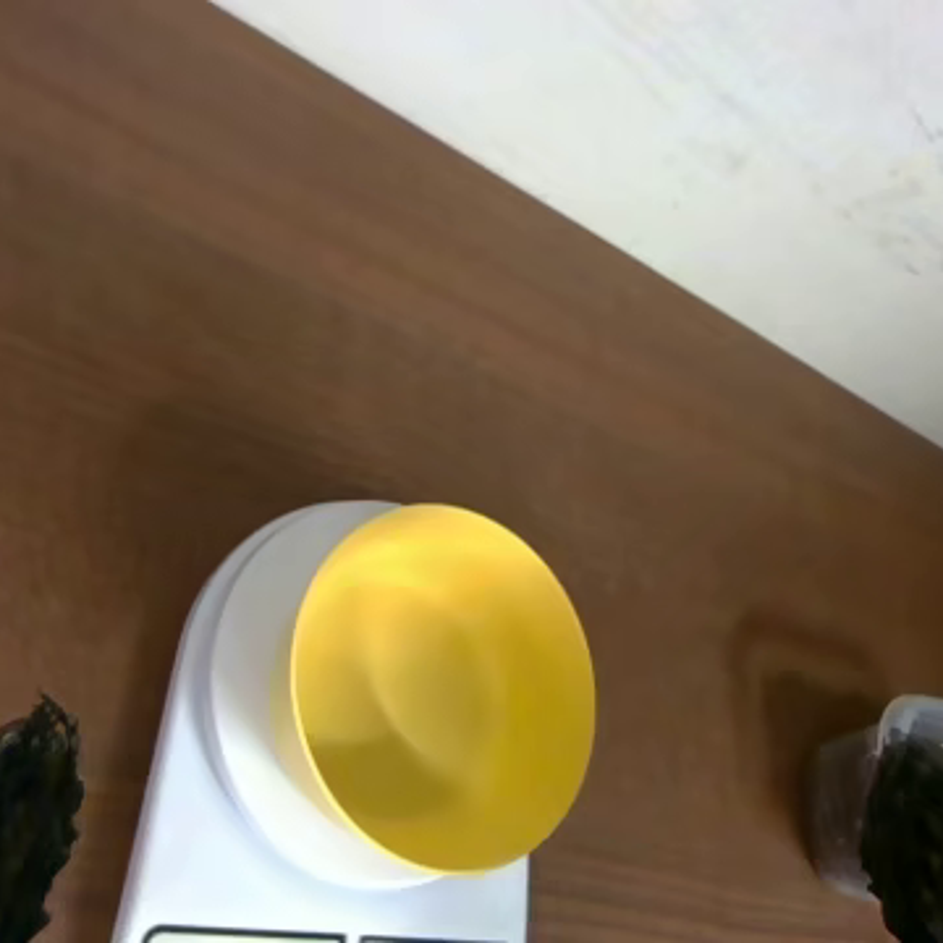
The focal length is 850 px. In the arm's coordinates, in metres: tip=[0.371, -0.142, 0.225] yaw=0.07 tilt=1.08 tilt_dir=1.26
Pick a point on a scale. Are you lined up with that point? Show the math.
Scale: at (213, 889)
Going straight down, the gripper lands at: (51, 872)
Gap right in the image ≈ 0.045 m
Gap up in the image ≈ -0.003 m
Image right, in the arm's axes = (cos(yaw), sin(yaw)) = (cos(0.07), sin(0.07)) = (0.998, 0.070)
Image up, in the arm's axes = (-sin(yaw), cos(yaw)) = (-0.070, 0.998)
Move = gap right · image right + gap up · image up = 0.045 · (0.998, 0.070) + (-0.003) · (-0.070, 0.998) = (0.045, 0.000) m
Target = tip + move = (0.371, -0.142) + (0.045, 0.000) = (0.416, -0.142) m
Length of the move = √(0.045² + 0.000²) = 0.045 m
Lined up (within 0.02 m)? 0.045 ≥ 0.02, so no
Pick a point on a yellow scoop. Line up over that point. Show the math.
Yellow scoop: at (441, 653)
Going straight down, the gripper lands at: (51, 872)
Gap right in the image ≈ 0.114 m
Gap up in the image ≈ 0.081 m
Image right, in the arm's axes = (cos(yaw), sin(yaw)) = (cos(0.07), sin(0.07)) = (0.998, 0.070)
Image up, in the arm's axes = (-sin(yaw), cos(yaw)) = (-0.070, 0.998)
Move = gap right · image right + gap up · image up = 0.114 · (0.998, 0.070) + 0.081 · (-0.070, 0.998) = (0.108, 0.089) m
Target = tip + move = (0.371, -0.142) + (0.108, 0.089) = (0.479, -0.053) m
Length of the move = √(0.108² + 0.089²) = 0.140 m
Lined up to begin with (within 0.02 m)? 0.140 ≥ 0.02, so no
